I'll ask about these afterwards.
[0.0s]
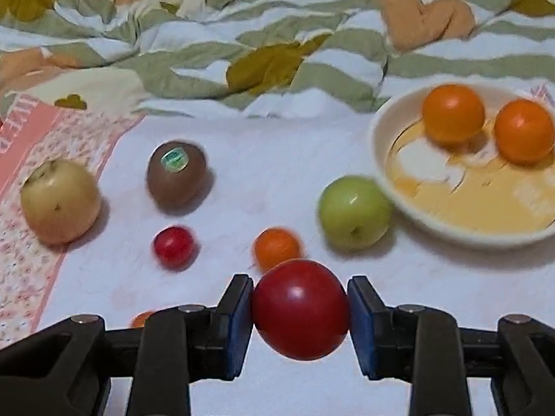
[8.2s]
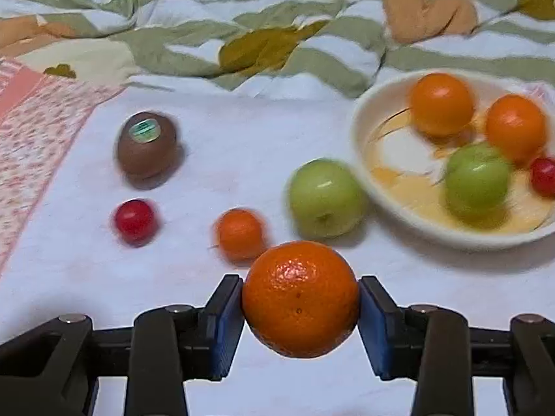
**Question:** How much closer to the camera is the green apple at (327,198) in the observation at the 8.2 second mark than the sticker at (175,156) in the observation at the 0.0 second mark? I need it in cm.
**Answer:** 7.9 cm

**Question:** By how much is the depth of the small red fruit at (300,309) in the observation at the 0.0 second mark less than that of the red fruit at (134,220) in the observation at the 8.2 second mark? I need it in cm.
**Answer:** 20.8 cm

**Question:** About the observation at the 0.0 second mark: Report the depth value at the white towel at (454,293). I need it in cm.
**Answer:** 32.6 cm

